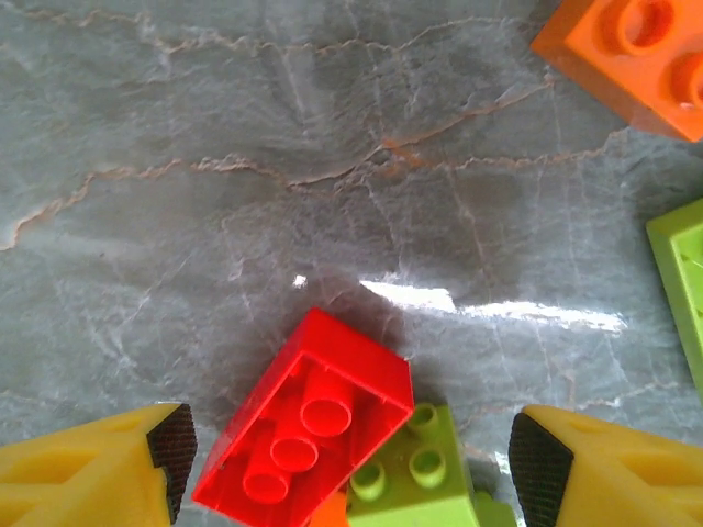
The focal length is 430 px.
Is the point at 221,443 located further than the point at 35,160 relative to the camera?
Yes

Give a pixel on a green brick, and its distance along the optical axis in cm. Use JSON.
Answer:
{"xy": [411, 472], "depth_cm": 10.7}

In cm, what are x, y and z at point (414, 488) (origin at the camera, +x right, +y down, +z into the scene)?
(1.7, 5.6, 10.8)

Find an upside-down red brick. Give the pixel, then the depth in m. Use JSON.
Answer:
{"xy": [302, 435], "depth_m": 0.110}

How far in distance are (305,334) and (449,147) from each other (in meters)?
0.055

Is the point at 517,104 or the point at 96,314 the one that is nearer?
the point at 517,104

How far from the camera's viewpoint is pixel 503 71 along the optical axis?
0.092m

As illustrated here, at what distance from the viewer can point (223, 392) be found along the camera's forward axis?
0.134m

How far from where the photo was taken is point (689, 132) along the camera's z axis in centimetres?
7.8

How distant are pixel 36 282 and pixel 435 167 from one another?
0.375ft

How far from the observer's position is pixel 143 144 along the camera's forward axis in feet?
0.339

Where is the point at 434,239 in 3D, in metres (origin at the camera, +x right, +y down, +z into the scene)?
(0.022, -0.006, 0.109)

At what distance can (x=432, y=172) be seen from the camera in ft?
0.334

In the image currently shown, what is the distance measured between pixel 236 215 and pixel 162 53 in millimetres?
40

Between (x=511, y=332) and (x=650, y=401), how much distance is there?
49 mm

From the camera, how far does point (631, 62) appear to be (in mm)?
73

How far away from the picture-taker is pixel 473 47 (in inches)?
3.56

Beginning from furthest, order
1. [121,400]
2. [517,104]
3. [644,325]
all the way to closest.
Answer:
[121,400] > [644,325] > [517,104]

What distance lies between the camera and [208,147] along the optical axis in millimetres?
103
